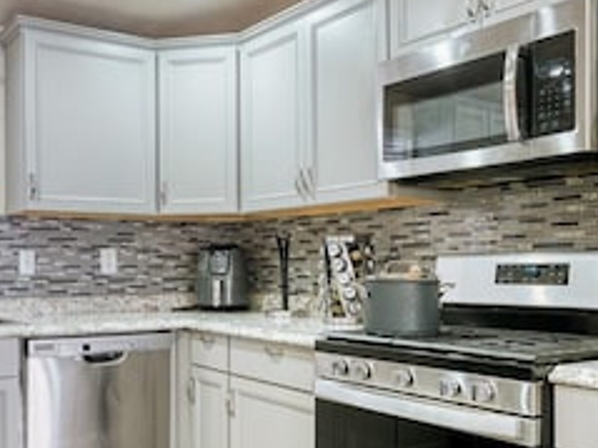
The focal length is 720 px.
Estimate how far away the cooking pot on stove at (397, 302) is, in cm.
211.9
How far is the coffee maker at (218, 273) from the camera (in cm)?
352.1
